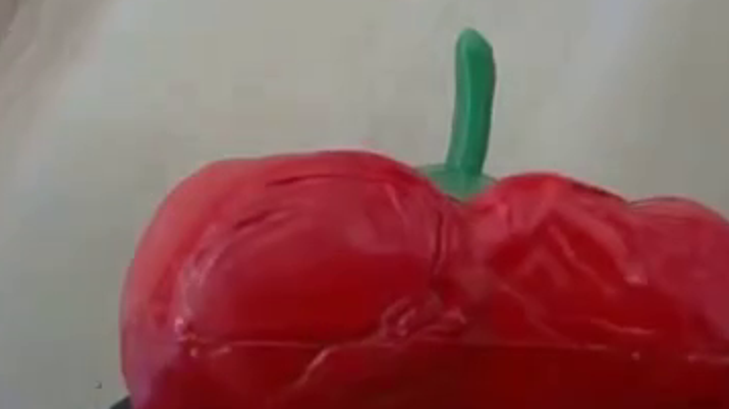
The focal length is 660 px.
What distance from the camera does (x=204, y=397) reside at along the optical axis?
6.0 cm

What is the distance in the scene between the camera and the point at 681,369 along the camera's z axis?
2.38 inches

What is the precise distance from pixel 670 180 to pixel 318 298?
0.095 m

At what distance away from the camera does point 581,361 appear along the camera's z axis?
0.060 m

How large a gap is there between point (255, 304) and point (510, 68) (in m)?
0.087

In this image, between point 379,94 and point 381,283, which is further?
point 379,94

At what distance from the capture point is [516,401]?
6.0cm

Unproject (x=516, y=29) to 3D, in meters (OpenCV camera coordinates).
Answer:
(0.030, -0.034, 0.131)

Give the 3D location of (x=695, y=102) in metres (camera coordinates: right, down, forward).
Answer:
(0.066, -0.020, 0.131)

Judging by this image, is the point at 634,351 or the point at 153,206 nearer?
the point at 634,351

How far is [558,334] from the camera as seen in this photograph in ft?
0.196

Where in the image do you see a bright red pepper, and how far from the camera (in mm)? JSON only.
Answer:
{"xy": [449, 367], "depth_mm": 59}

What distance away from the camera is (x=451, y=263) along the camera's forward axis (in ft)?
0.201

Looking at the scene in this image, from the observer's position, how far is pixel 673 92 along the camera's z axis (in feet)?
0.431

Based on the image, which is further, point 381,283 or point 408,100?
point 408,100

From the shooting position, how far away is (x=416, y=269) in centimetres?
6.1

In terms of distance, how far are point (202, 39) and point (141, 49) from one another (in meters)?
0.011
